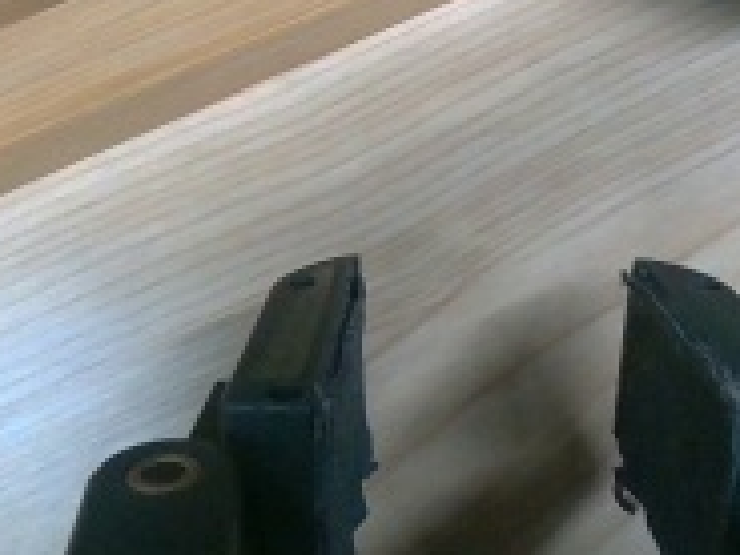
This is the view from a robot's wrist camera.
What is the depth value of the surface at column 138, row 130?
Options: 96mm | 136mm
136mm
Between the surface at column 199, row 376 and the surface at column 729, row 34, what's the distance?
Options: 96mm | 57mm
96mm
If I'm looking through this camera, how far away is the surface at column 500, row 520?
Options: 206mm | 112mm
112mm
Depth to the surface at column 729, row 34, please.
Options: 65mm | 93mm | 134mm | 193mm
134mm
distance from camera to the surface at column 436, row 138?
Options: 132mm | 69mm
132mm
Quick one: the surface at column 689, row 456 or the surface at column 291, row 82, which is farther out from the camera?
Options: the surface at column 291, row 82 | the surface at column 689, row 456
the surface at column 291, row 82
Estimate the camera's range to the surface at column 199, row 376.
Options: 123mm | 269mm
123mm
